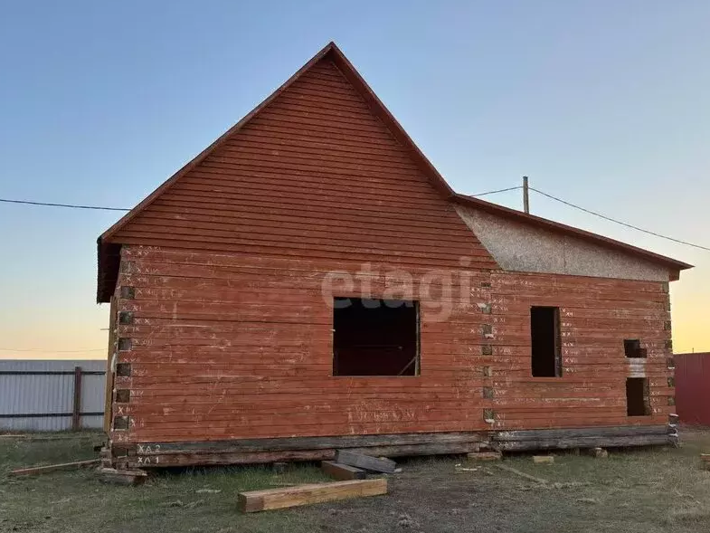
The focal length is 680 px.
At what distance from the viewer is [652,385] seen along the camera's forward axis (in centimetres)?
1460

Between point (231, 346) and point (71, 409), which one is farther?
point (71, 409)

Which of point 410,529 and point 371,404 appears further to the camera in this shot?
point 371,404

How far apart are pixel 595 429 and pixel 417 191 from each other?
6.28 m

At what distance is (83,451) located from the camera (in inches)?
619

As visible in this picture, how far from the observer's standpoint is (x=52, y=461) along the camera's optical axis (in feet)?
46.0

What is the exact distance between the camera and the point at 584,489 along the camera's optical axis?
991cm

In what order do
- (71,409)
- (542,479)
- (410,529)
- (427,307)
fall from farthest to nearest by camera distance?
1. (71,409)
2. (427,307)
3. (542,479)
4. (410,529)

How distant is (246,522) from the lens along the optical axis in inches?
307

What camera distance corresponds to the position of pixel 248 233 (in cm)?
1222

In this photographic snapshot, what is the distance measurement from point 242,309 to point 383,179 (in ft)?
12.2

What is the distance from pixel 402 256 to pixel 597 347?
4848 millimetres

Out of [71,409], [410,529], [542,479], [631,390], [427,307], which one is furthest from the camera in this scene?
[71,409]

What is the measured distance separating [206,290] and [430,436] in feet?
16.3

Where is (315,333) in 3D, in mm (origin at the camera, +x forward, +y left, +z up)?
(12316, 717, -1217)

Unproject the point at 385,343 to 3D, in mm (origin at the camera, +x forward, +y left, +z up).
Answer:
(18453, -848, -2107)

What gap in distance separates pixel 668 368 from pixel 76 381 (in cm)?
1820

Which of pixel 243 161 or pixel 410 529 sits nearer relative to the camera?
pixel 410 529

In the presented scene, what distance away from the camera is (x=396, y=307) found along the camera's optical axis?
17394 mm

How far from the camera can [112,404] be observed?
11389 millimetres

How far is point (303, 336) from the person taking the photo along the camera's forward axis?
1226 centimetres

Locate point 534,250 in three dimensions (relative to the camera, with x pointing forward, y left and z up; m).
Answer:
(14.14, -3.79, 0.35)

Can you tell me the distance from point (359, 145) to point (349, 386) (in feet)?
15.2
